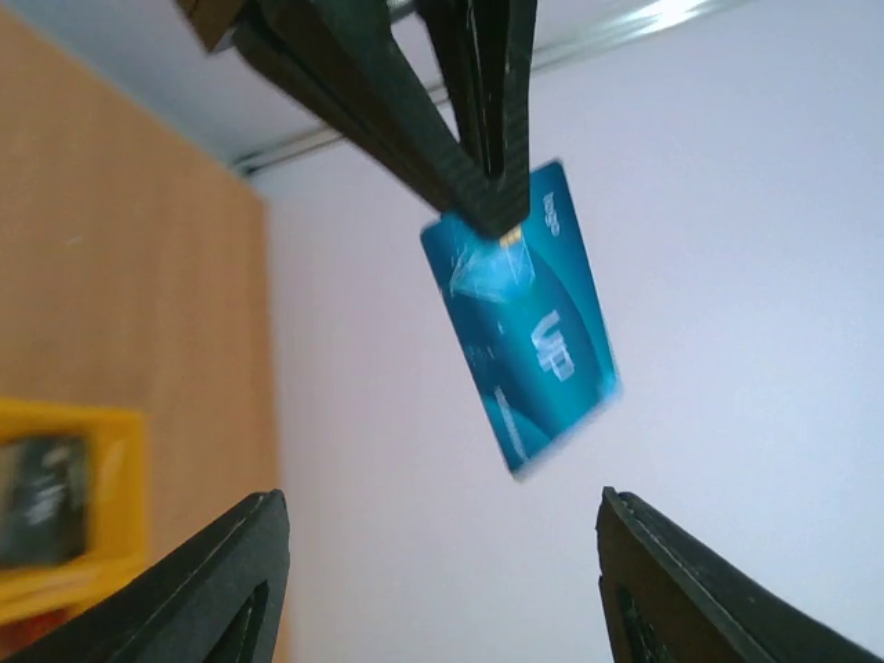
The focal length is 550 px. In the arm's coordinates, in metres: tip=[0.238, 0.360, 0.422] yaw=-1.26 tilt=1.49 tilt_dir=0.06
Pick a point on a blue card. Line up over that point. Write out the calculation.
Blue card: at (520, 297)
Spot straight below the gripper: left of the picture
Gap right in the picture ≈ 0.019 m
Gap up in the picture ≈ 0.078 m
Picture right, in the arm's axes = (cos(yaw), sin(yaw)) = (cos(-1.26), sin(-1.26)) = (0.306, -0.952)
Picture up, in the arm's axes = (-sin(yaw), cos(yaw)) = (0.952, 0.306)
Move = gap right × picture right + gap up × picture up = 0.019 × (0.306, -0.952) + 0.078 × (0.952, 0.306) = (0.080, 0.006) m
Goal = tip + move = (0.238, 0.360) + (0.080, 0.006) = (0.318, 0.366) m
Distance to move = √(0.080² + 0.006²) = 0.080 m
Lined up to begin with (within 0.02 m)? 0.080 ≥ 0.02, so no
